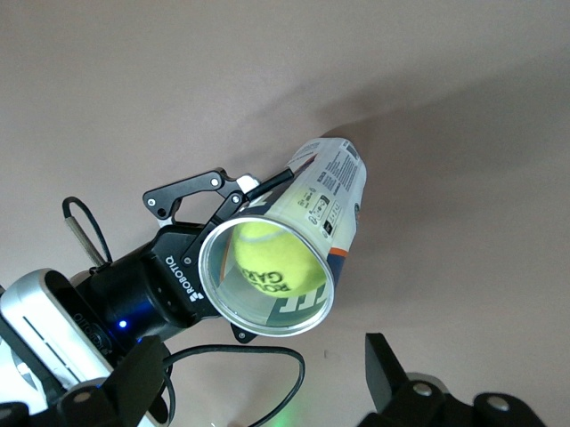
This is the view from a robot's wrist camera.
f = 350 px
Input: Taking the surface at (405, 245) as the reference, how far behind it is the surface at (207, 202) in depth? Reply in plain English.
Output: by 8.7 cm
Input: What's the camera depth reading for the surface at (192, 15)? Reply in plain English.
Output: 34.8 cm from the camera.
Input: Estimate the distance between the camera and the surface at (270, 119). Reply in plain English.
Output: That's 36.9 cm.
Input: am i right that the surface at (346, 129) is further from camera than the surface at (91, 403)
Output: yes
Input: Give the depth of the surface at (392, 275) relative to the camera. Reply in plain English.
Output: 40.0 cm.
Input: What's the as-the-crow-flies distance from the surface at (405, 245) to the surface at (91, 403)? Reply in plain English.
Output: I get 33.3 cm.
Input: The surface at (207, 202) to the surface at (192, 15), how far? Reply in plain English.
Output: Approximately 21.9 cm.
